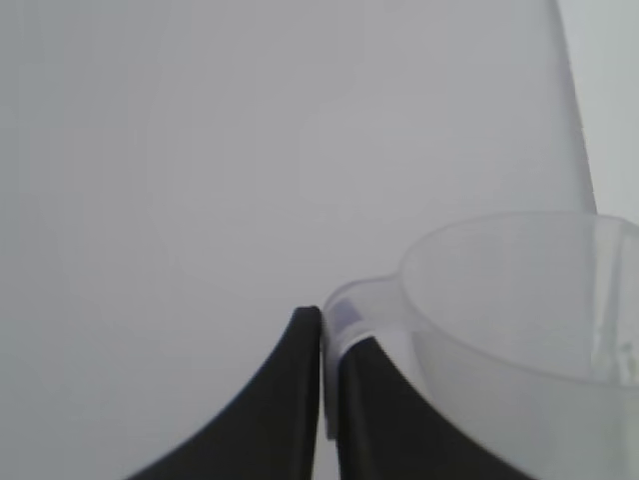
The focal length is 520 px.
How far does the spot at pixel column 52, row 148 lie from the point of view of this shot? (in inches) about 15.8 in
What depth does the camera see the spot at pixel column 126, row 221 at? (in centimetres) about 39.7 cm
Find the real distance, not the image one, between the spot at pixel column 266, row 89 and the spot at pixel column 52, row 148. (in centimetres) about 17.3 cm
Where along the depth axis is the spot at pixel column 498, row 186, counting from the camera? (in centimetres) about 45.3 cm
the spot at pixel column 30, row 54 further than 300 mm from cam yes
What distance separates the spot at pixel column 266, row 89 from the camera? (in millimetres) about 432 mm
